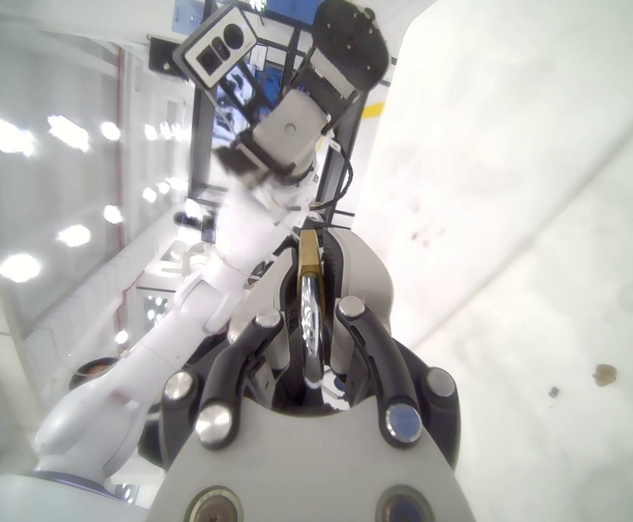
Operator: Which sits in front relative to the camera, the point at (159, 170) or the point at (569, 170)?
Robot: The nearer one is the point at (569, 170).
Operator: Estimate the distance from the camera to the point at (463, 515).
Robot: The point at (463, 515) sits about 0.046 meters away.
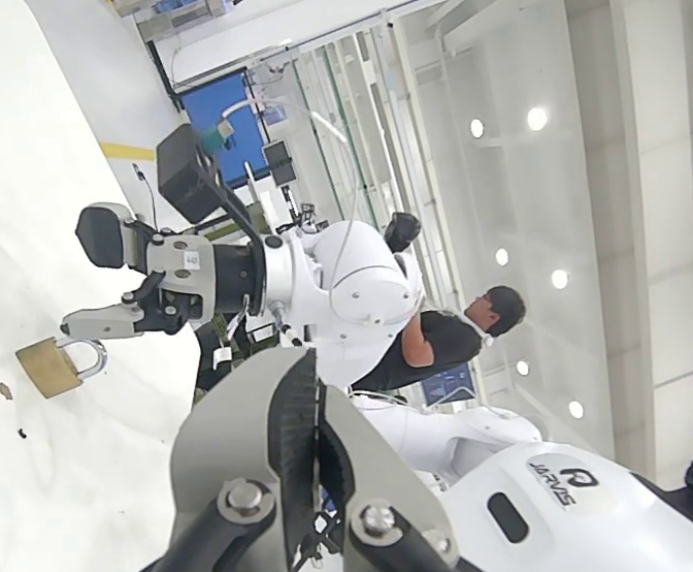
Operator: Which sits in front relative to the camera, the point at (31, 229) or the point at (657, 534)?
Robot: The nearer one is the point at (657, 534).
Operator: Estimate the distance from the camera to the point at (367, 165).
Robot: The point at (367, 165) sits about 6.102 meters away.
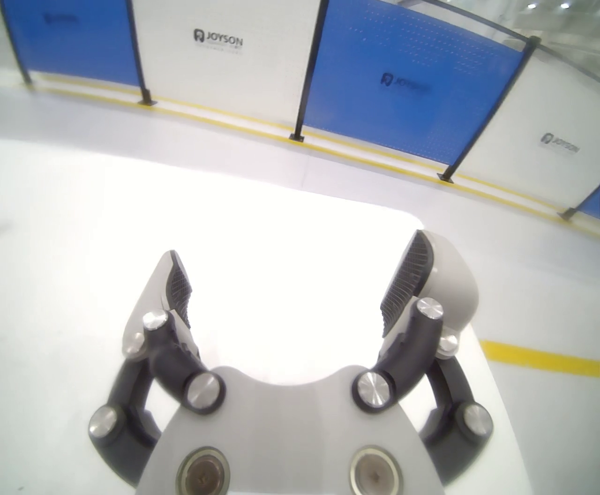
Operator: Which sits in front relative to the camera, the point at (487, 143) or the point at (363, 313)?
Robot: The nearer one is the point at (363, 313).
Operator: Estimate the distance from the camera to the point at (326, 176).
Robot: The point at (326, 176) sits about 1.759 meters away.
